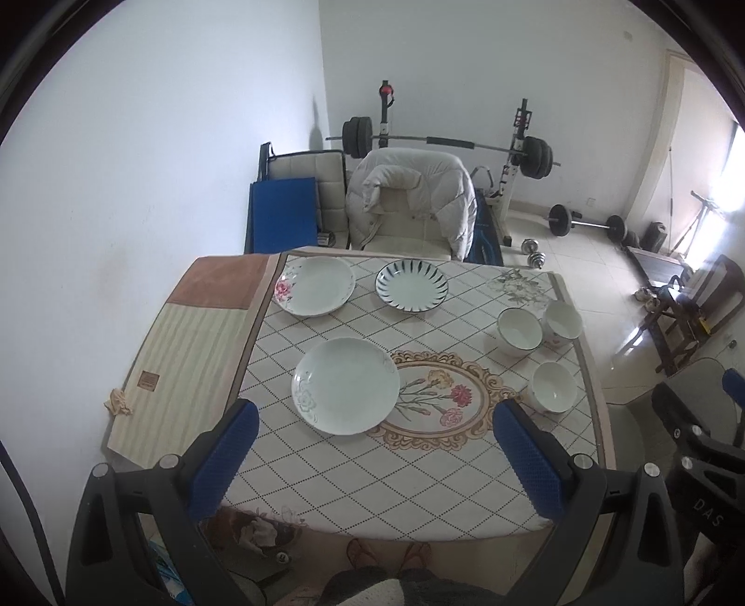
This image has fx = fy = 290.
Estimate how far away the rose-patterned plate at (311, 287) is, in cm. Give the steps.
Real span ≈ 21.1 cm
Edge pixels: (274, 286), (354, 286)
Apparent span = 354 − 274 = 80 px
Depth = focal length × real span / apparent span = 290 × 21.1 / 80 = 76.5 cm
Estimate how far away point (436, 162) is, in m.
1.044
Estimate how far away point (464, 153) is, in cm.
192.7
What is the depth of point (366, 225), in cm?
125.4
